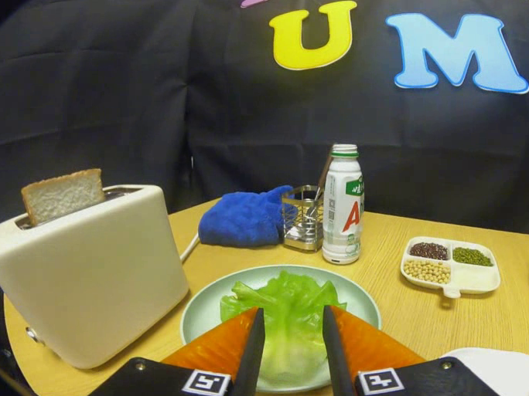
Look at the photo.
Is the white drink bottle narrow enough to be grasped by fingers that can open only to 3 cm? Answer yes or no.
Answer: No
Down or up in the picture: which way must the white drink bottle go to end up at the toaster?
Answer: Down
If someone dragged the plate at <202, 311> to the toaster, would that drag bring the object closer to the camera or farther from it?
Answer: Closer
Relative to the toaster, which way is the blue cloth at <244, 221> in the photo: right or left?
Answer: Right
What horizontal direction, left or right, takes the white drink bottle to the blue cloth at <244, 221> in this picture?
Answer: Left
